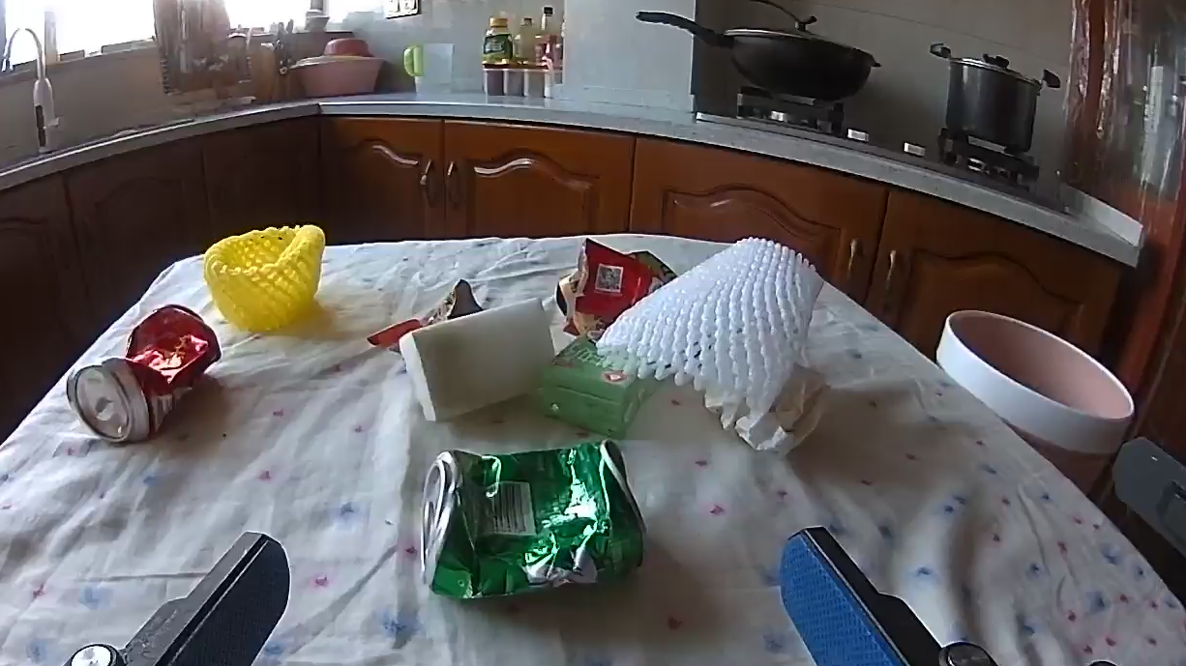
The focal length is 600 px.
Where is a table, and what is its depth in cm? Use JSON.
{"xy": [76, 551], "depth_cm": 20.7}
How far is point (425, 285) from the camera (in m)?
0.499
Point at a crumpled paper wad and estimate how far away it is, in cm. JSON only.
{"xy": [778, 411], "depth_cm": 27.4}
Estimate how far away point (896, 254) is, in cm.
82.2
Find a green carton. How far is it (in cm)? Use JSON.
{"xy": [594, 391], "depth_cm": 30.7}
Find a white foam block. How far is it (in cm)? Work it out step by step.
Pixel: (478, 369)
Opposite edges: (469, 314), (492, 406)
Size in the image = sqrt((492 - 469)**2 + (406 - 314)**2) = 95 px
Physical size ~ 5.0 cm
Distance = focal length * physical size / size in the image = 600 * 5.0 / 95 = 31.6 cm
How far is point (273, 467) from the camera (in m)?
0.276
